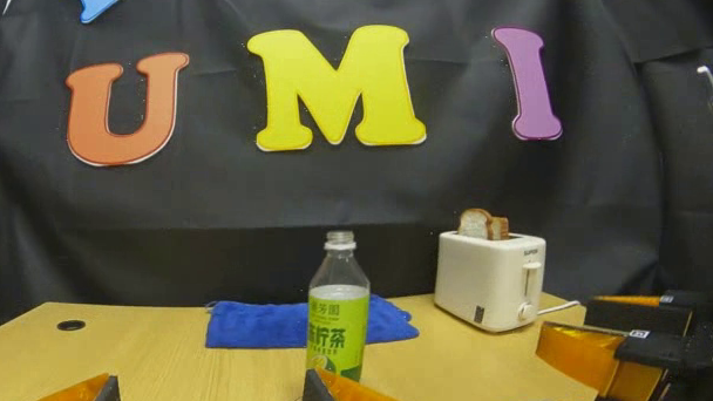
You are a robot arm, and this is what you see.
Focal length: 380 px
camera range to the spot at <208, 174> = 66.9 centimetres.
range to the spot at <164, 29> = 69.5 centimetres.
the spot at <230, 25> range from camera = 70.7 centimetres.
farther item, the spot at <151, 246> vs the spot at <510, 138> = The spot at <510, 138>.
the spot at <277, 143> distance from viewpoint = 70.3 centimetres.
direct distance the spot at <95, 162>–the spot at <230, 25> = 45.7 centimetres.
